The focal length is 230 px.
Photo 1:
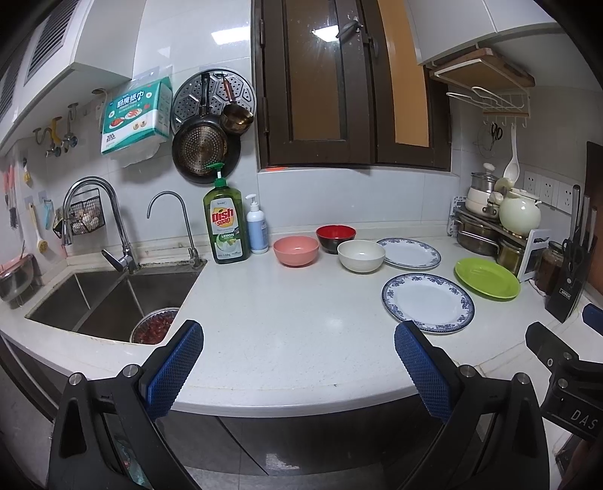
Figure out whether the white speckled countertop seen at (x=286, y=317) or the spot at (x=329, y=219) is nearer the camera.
Going with the white speckled countertop seen at (x=286, y=317).
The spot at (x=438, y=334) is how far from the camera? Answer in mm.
The depth is 358 millimeters.
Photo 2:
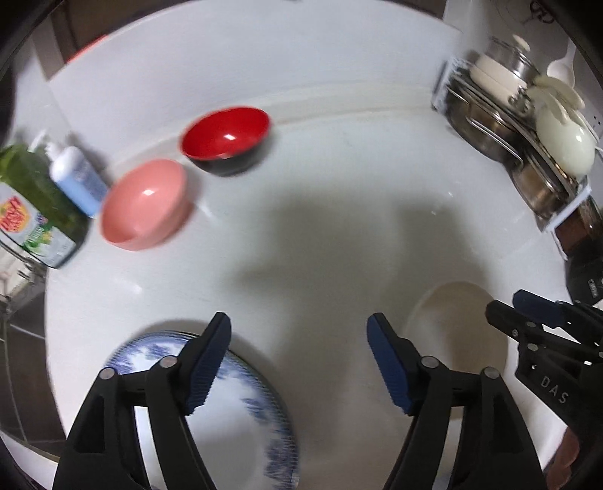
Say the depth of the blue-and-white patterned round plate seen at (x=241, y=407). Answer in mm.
About 162 millimeters from the camera.
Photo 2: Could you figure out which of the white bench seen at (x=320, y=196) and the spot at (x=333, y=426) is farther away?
That would be the white bench seen at (x=320, y=196).
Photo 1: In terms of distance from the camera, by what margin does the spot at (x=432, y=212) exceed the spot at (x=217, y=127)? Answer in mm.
The gap is 205 millimeters.
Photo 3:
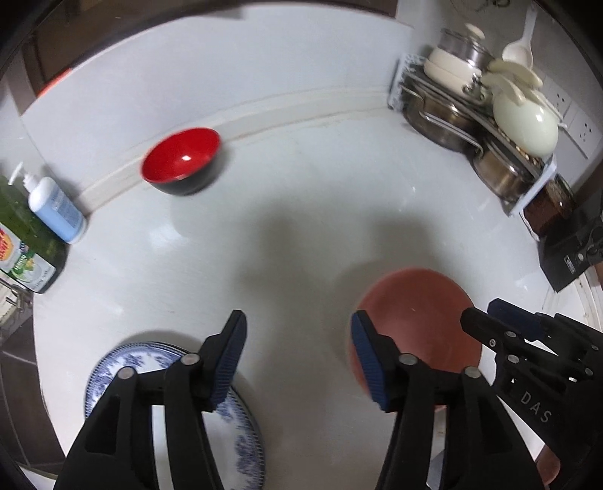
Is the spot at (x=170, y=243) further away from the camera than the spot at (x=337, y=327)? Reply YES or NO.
YES.
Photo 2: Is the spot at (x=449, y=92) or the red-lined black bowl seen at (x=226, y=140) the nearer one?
Pretty sure it's the red-lined black bowl seen at (x=226, y=140).
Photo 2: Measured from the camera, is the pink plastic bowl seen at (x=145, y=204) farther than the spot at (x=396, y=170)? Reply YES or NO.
NO.
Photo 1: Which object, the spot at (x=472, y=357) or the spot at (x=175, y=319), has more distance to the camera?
It would be the spot at (x=175, y=319).
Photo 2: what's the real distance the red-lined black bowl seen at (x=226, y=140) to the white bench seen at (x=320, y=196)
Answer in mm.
Roughly 165 millimeters in a straight line.
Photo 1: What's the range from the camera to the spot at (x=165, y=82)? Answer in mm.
It's about 481 millimeters away.
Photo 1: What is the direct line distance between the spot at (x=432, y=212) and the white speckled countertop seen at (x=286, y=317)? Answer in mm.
About 688 millimeters.
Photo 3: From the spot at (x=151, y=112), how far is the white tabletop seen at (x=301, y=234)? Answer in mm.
~301 millimeters
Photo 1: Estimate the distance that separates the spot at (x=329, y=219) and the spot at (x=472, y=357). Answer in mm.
Just about 596 millimeters.
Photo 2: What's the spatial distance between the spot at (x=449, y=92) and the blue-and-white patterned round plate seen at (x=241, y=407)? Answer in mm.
Roughly 666 millimeters.
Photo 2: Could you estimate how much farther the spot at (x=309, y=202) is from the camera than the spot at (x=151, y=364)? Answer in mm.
Around 106 millimeters deeper.
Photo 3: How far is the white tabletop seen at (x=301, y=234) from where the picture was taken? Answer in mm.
It's about 282 millimeters away.
